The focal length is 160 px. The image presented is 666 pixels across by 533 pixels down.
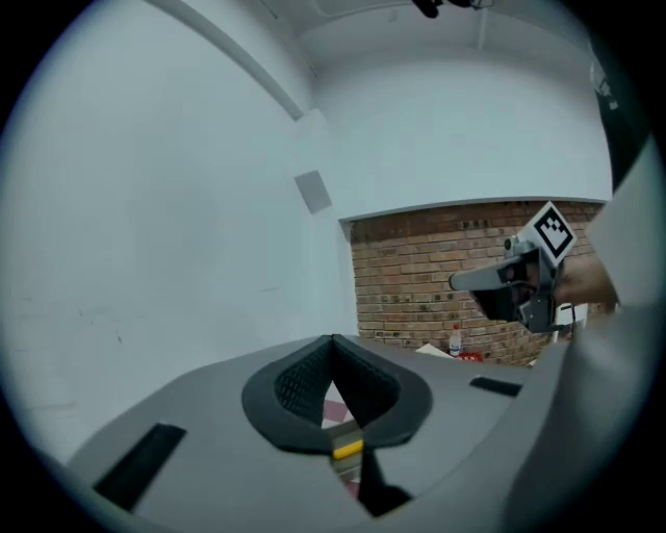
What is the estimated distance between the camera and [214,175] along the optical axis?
36.1 centimetres

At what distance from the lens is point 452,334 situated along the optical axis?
68.4 cm

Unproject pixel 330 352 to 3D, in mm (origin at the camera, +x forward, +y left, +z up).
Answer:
(100, 1, -61)

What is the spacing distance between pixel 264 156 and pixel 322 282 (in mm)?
664

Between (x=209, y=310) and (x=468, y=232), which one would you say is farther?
(x=468, y=232)

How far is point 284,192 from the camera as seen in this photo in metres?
0.67

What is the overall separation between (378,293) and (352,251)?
306mm

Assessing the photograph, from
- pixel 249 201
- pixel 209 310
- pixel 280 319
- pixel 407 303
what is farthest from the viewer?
pixel 407 303

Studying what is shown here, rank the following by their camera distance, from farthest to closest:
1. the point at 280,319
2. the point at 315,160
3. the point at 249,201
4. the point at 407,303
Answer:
1. the point at 407,303
2. the point at 315,160
3. the point at 280,319
4. the point at 249,201

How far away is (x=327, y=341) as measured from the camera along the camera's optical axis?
9.9 cm

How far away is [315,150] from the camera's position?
71.4cm

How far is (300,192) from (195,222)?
1.891ft

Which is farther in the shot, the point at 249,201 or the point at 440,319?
the point at 440,319

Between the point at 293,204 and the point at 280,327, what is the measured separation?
568 millimetres

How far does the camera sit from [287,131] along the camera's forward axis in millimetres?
694

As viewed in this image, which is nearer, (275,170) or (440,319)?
(275,170)

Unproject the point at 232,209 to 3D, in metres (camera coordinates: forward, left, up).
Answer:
(0.426, 0.308, 0.169)

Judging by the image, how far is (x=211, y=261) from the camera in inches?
14.20

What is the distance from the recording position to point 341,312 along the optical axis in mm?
806

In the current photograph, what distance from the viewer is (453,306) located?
758 mm

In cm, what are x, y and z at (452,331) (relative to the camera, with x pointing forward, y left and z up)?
(75.0, -70.7, -39.8)

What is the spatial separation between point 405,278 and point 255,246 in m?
0.79

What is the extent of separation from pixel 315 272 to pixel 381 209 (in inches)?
18.93
